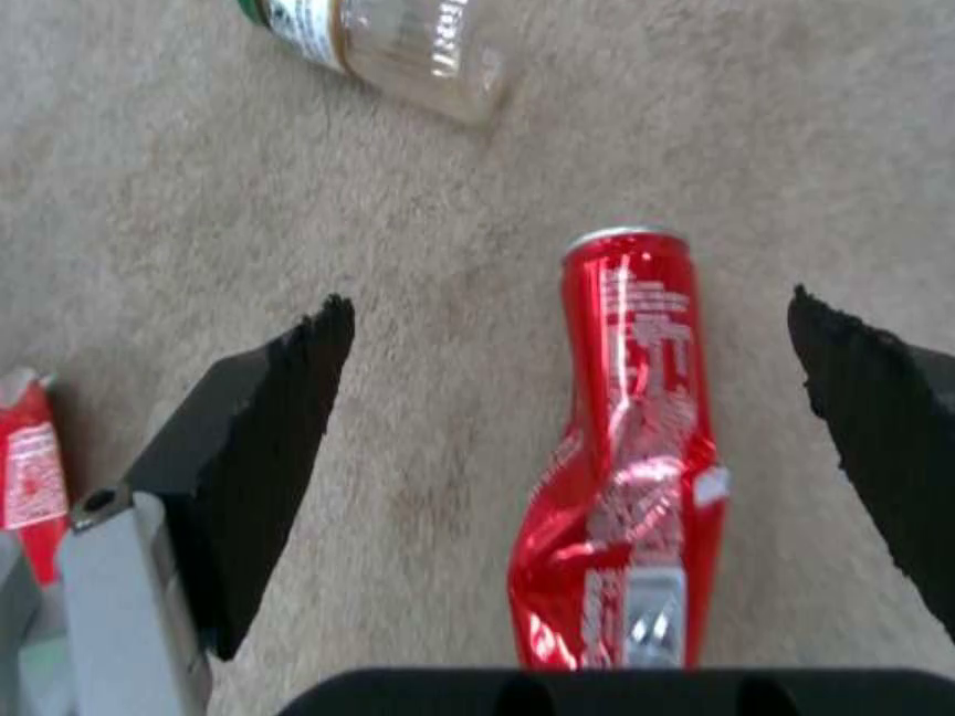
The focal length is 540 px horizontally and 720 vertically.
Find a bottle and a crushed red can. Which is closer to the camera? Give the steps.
Bottle: at (364, 20), depth: about 27.3 cm
Crushed red can: at (629, 440), depth: about 18.8 cm
Depths: 18.8 < 27.3
Answer: crushed red can
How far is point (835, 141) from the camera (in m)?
0.232
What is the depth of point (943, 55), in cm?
23.0
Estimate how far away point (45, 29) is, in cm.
38.6
